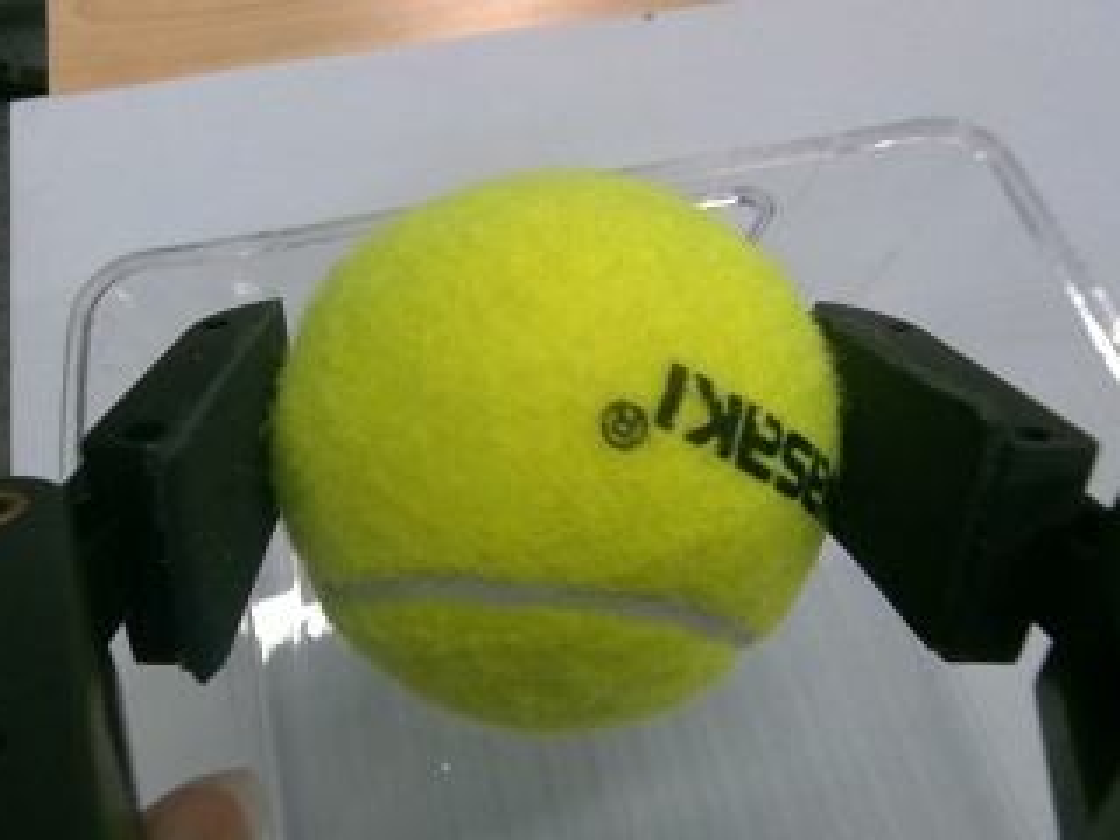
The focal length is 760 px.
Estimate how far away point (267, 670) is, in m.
0.17
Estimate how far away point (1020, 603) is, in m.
0.08
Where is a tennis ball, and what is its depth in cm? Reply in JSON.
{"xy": [554, 421], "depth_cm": 7.7}
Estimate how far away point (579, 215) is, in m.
0.08
